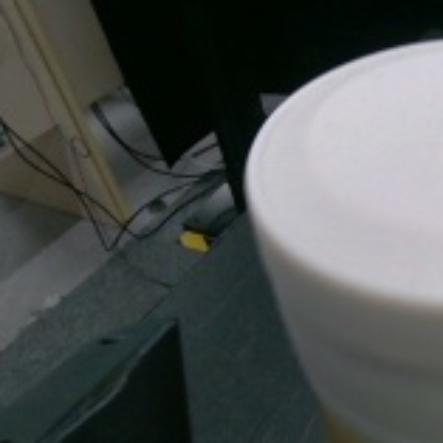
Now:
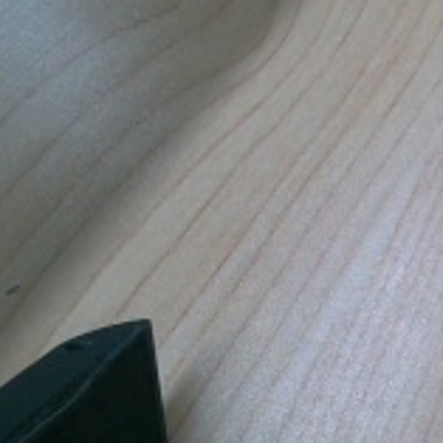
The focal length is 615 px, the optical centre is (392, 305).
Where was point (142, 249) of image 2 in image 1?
out of view
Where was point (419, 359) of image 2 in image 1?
out of view
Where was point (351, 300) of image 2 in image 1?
out of view
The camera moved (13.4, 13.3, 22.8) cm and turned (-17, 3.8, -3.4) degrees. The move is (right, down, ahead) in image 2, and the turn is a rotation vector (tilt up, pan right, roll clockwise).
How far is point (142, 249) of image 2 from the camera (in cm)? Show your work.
Match in image 1: out of view, so can't triangulate
Depth by eye ≈ 14.7 cm
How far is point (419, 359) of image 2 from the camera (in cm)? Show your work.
Match in image 1: out of view, so can't triangulate
Depth by eye ≈ 13.5 cm
